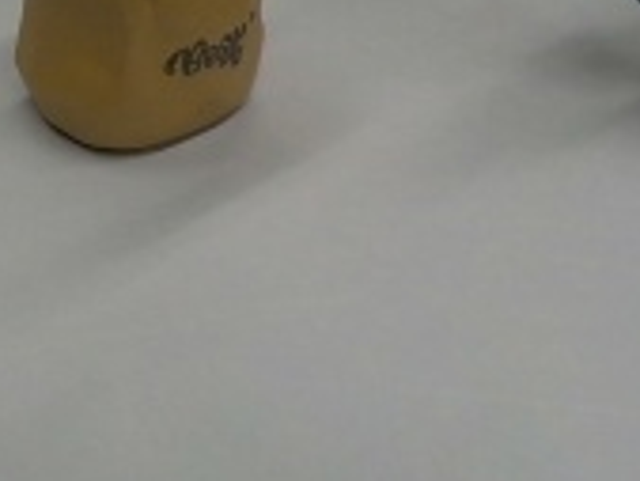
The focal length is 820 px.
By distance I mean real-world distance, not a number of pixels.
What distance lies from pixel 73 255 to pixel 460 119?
0.159 m

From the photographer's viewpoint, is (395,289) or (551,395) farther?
(395,289)

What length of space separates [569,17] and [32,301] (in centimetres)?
29.9

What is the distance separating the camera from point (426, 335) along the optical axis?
226 millimetres

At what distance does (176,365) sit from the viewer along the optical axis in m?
0.204

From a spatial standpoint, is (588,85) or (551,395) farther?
(588,85)

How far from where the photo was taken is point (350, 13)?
14.80 inches

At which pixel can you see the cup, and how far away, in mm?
(142, 24), 237 mm

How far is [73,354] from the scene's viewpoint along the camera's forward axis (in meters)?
0.201

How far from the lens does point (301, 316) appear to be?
0.736ft

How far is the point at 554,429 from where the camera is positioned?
20.9cm

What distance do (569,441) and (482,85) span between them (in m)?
0.173

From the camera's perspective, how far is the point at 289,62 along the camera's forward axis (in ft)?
1.085

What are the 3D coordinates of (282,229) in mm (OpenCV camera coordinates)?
(-12, -4, 251)

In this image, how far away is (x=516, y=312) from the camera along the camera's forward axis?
9.41 inches

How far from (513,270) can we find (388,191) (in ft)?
0.158

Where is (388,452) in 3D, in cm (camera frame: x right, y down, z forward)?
(1.5, 4.9, 19.5)

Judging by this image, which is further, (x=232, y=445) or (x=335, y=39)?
(x=335, y=39)
